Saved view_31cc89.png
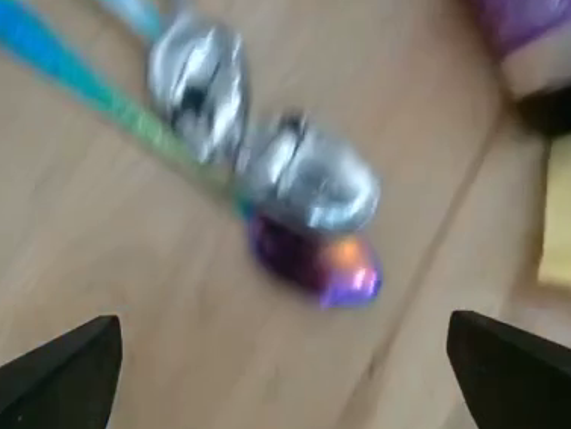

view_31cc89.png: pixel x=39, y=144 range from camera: 17 cm.
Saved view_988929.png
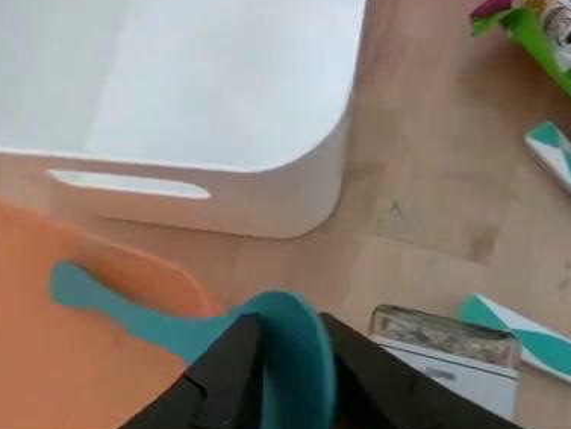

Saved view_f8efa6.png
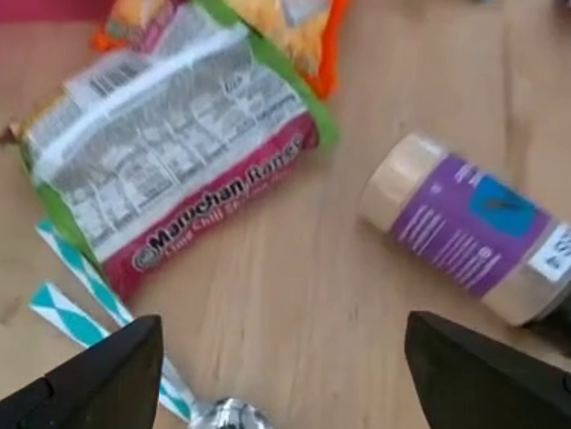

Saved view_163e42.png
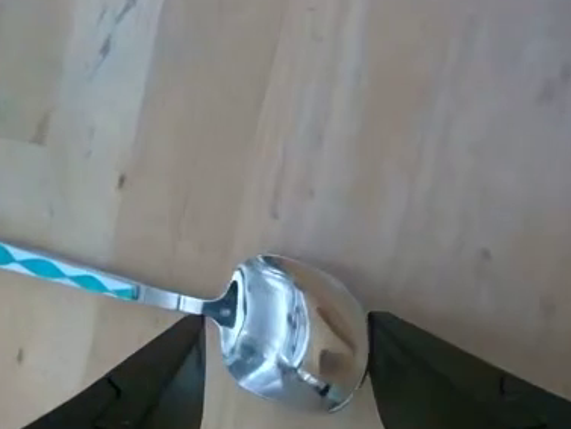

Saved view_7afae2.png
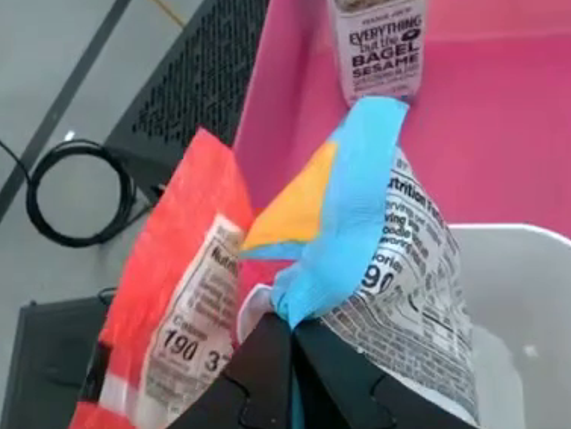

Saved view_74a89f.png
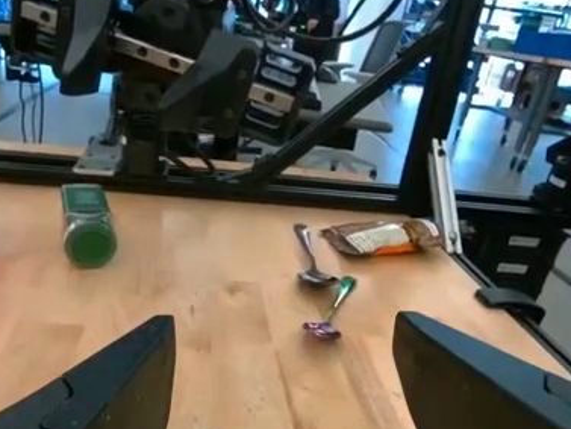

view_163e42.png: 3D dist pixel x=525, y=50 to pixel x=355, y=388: 8 cm.
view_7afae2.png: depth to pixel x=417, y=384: 11 cm.
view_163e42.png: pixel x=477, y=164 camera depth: 12 cm.
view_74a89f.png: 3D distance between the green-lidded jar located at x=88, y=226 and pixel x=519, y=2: 498 cm.
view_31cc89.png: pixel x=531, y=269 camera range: 24 cm.
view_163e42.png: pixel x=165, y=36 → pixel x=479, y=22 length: 9 cm.
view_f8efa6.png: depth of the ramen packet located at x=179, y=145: 22 cm.
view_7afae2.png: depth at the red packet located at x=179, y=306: 12 cm.
